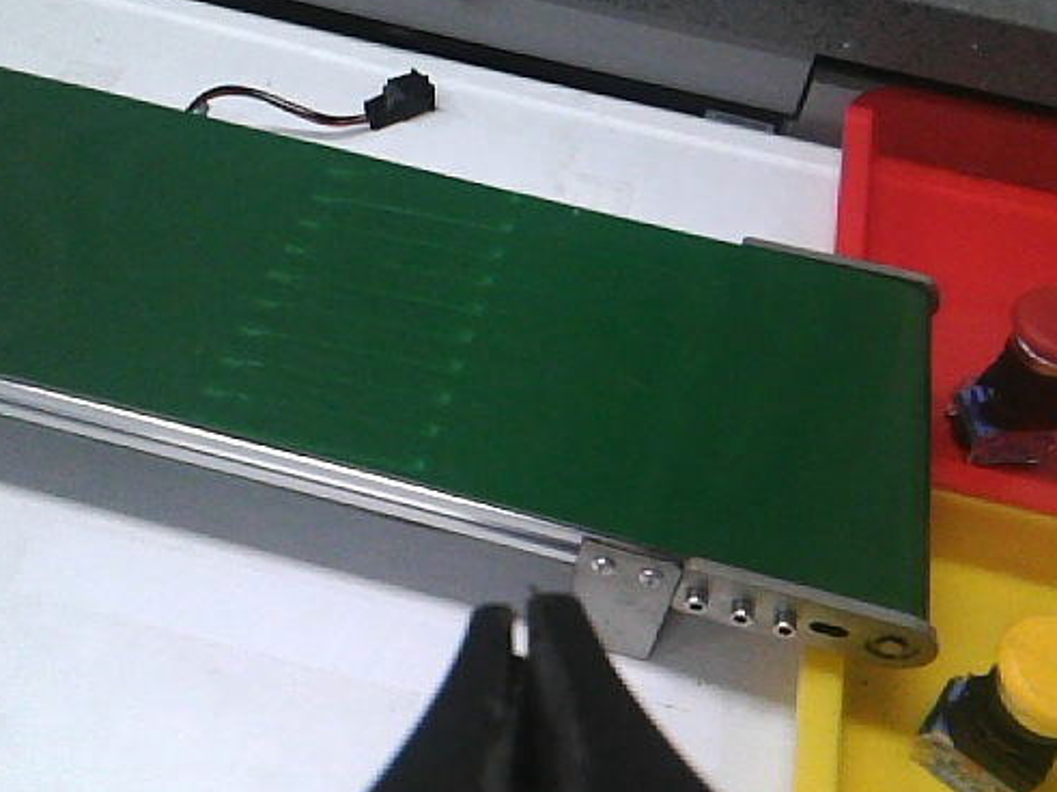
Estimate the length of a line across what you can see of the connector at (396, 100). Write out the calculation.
Physical size ≈ 3.9 cm
Opposite edges: (367, 112), (432, 86)
Size in the image = √((432 - 367)² + (112 - 86)²) = 70 px
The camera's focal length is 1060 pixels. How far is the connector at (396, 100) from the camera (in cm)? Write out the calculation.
Distance = focal length · physical size / size in the image = 1060 · 3.9 / 70 = 59.1 cm
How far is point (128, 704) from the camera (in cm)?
36.3
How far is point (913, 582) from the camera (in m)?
0.337
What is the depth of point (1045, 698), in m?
0.306
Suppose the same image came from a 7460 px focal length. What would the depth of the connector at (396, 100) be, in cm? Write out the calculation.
Distance = focal length · physical size / size in the image = 7460 · 3.9 / 70 = 415.6 cm
